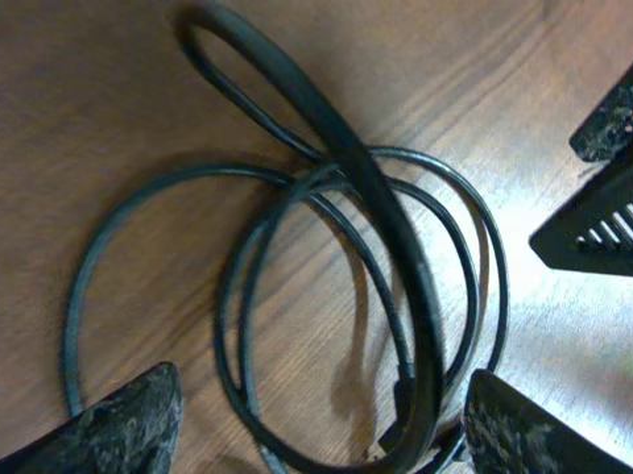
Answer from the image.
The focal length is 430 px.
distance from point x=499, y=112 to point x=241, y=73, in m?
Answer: Just about 0.160 metres.
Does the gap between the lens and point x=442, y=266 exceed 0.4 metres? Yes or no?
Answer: no
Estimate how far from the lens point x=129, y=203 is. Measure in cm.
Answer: Close to 17.2 centimetres.
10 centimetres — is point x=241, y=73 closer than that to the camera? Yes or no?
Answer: no
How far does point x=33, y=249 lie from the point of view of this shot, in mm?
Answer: Around 160 millimetres.
